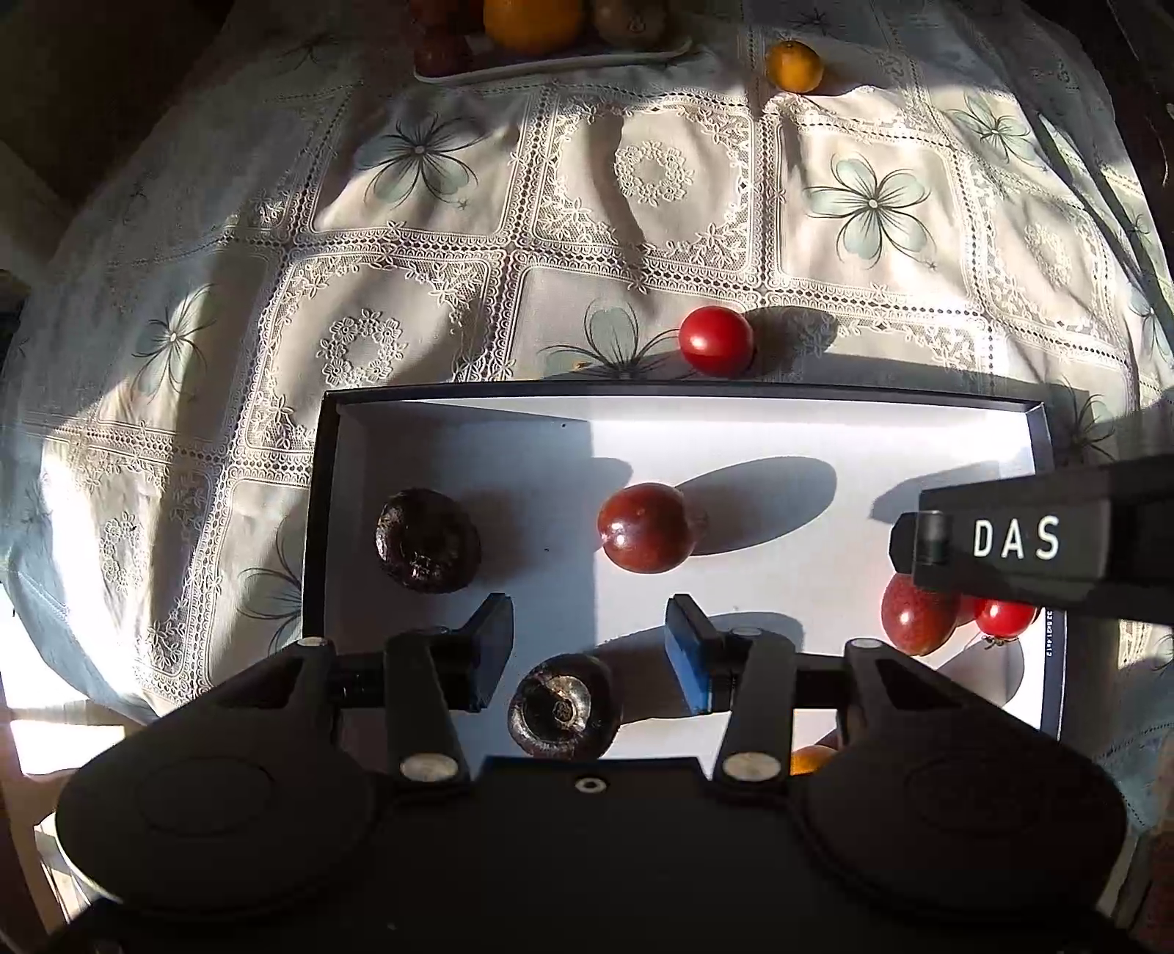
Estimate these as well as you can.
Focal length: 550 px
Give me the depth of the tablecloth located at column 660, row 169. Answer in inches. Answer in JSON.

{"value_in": 10.6}

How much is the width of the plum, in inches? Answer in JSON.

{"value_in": 1.4}

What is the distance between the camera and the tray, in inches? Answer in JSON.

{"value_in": 9.2}

